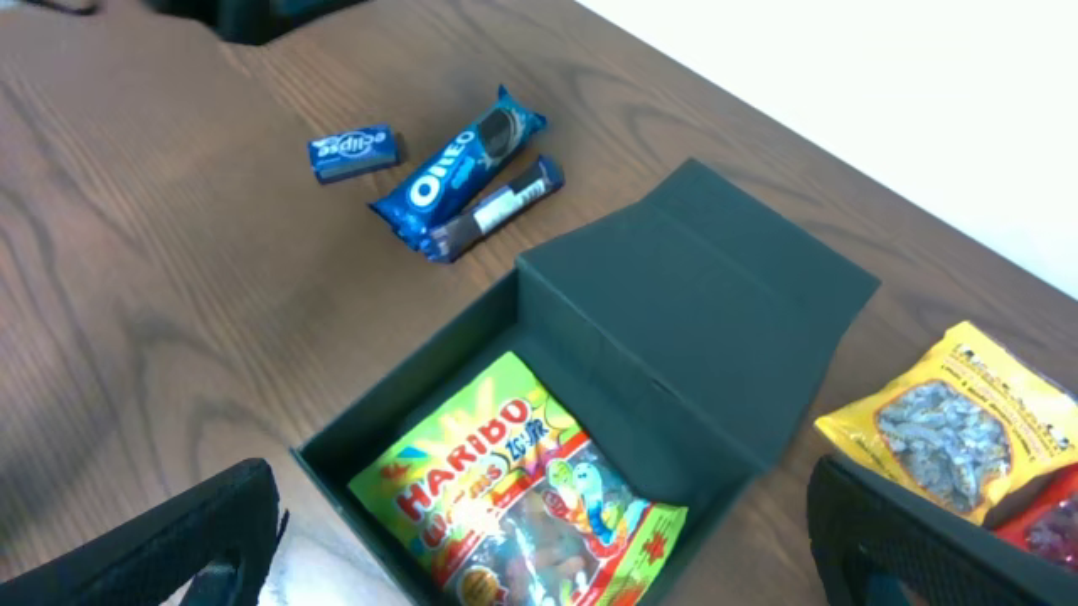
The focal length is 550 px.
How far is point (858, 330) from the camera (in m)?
0.44
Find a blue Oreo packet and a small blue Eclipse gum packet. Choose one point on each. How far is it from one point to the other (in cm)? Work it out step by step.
Blue Oreo packet: pixel (435, 192), depth ≈ 45.2 cm
Small blue Eclipse gum packet: pixel (354, 152), depth ≈ 49.0 cm
Gap across the image ≈ 9.1 cm
Depth gap = 49.0 - 45.2 = 3.8 cm
Distance = sqrt(gap across the image^2 + depth gap^2) = sqrt(9.1^2 + 3.8^2) = 9.9 cm
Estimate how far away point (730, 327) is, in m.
0.40
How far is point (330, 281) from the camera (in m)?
0.45
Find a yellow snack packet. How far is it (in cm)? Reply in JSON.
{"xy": [964, 430], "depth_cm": 36.8}
